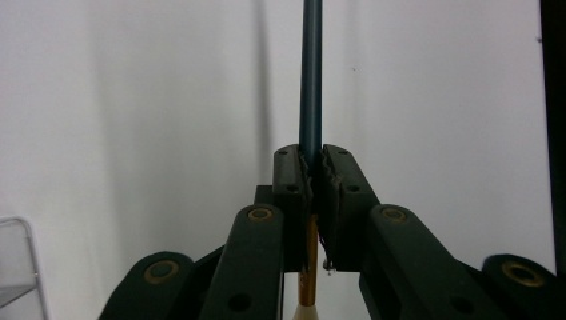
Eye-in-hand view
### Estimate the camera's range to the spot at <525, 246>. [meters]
0.171 meters

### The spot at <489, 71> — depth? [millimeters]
165 millimeters

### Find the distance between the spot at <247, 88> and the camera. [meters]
0.167 meters

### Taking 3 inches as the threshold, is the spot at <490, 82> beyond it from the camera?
Yes

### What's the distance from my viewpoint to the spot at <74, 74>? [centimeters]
16.8 centimeters

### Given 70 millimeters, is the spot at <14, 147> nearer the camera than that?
No

